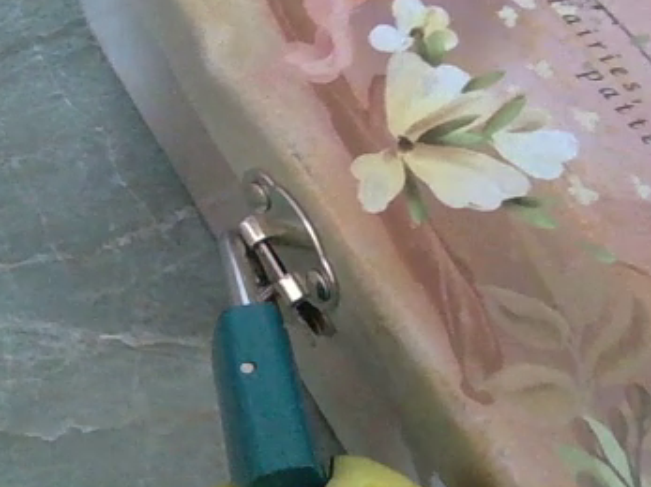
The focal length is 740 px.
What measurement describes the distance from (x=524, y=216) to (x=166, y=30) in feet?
0.226

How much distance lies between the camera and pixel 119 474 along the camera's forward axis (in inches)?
6.41

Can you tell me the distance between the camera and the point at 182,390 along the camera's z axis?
17.1 centimetres

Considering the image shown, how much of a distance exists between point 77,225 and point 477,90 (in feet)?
0.378

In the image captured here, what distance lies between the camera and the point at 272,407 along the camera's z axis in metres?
0.084

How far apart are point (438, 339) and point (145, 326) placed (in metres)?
0.100

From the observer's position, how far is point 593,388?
0.300ft

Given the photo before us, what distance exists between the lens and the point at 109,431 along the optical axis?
0.166 m

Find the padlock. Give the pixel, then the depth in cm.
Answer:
(265,416), 8.3 cm

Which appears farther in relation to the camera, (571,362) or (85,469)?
(85,469)

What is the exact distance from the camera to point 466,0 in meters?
0.113

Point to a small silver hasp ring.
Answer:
(286, 255)

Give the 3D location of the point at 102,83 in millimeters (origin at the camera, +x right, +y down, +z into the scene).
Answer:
(-62, -44, 200)

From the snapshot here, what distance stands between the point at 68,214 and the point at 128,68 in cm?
4.1

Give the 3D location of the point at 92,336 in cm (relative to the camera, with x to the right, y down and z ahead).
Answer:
(-5.6, 2.2, 17.4)

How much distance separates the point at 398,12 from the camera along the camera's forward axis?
0.367ft

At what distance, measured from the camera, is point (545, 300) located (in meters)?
0.096

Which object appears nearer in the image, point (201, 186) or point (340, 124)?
point (340, 124)

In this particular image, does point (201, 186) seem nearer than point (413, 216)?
No
